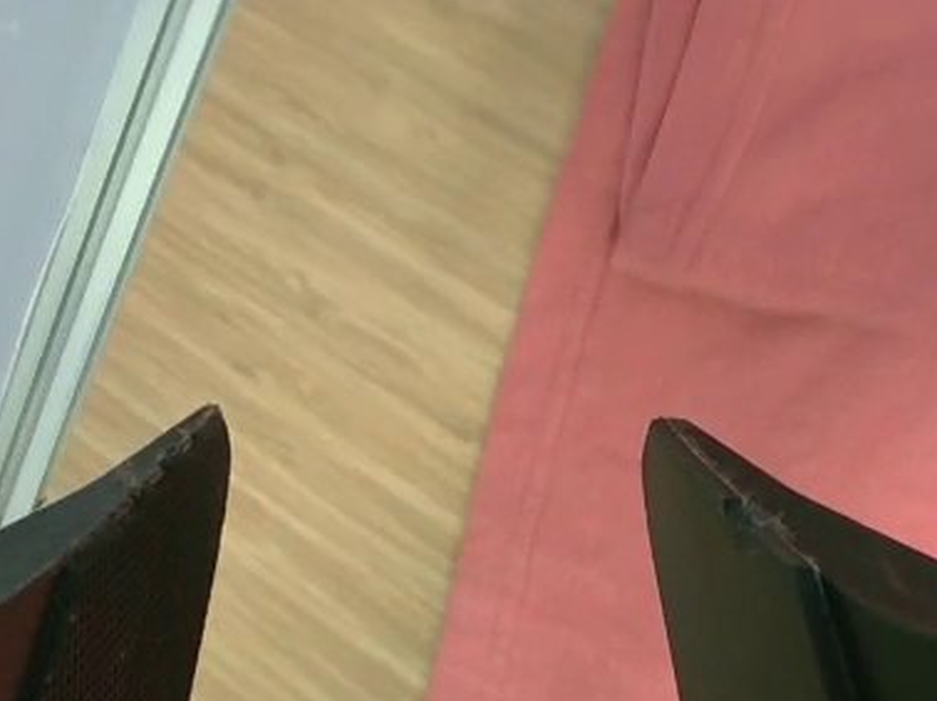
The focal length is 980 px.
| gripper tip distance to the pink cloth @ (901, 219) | 135 mm |
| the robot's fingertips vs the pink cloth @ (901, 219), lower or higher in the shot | lower |
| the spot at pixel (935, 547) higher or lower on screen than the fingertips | lower |
